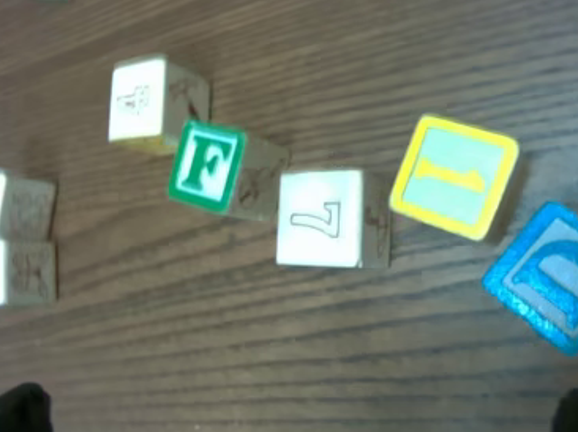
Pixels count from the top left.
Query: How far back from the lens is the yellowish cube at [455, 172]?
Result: ~0.144 m
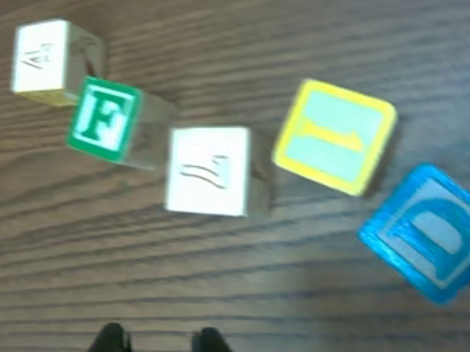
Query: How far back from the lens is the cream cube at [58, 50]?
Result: ~0.203 m
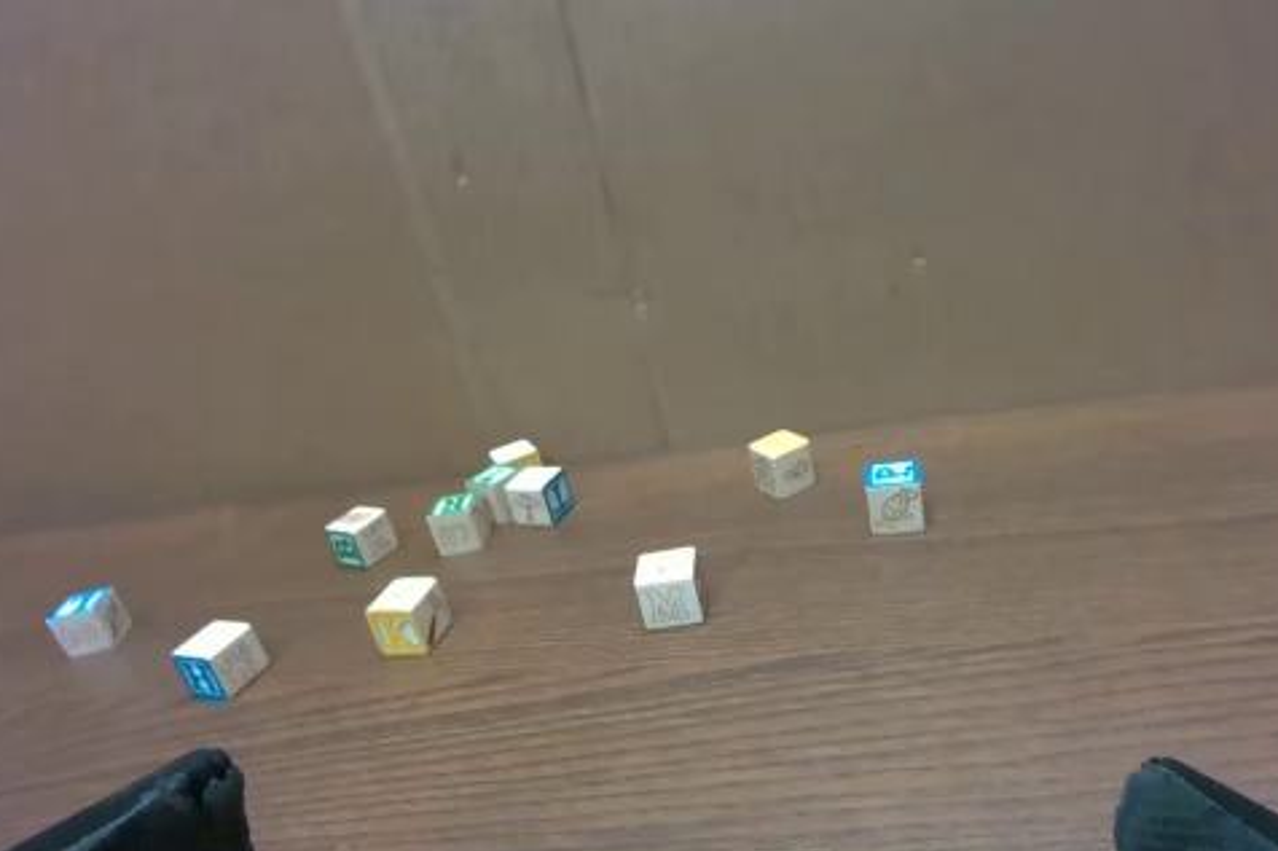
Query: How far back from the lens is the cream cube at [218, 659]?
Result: ~0.466 m
